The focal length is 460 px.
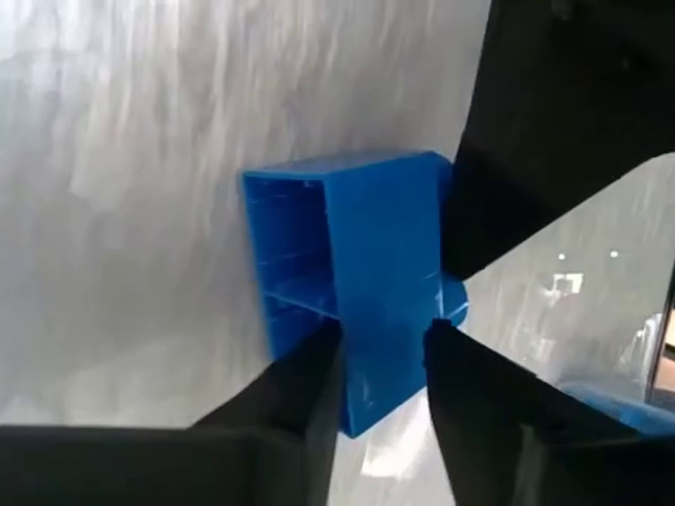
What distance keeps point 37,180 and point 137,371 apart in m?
0.050

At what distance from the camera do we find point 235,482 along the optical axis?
3.6 centimetres

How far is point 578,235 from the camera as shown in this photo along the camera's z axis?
0.783 ft

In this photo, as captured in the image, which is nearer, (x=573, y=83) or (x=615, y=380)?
(x=573, y=83)

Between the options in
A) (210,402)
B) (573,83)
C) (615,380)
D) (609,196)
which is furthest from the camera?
(615,380)

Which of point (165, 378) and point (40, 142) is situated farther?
point (165, 378)

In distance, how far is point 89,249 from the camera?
9.9cm

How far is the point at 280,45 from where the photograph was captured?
117 mm

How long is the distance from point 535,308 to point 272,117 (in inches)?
6.67

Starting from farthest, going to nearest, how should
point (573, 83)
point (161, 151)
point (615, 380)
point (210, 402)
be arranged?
1. point (615, 380)
2. point (210, 402)
3. point (161, 151)
4. point (573, 83)

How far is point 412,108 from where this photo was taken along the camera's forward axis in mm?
148

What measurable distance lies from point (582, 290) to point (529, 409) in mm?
224

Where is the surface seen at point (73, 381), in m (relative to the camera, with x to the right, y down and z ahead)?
(-0.060, 0.029, 0.102)

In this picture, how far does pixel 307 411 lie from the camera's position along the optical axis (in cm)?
6.2

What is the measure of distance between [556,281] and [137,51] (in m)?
0.215

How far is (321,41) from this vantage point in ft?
0.405

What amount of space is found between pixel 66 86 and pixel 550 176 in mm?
97

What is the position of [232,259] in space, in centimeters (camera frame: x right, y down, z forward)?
(-2.8, 0.2, 12.0)

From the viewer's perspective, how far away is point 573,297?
25.0 centimetres

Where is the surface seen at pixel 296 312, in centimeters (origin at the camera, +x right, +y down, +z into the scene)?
(-1.1, 1.6, 11.9)

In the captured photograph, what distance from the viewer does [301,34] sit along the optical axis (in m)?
0.120

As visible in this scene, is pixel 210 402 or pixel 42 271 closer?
pixel 42 271
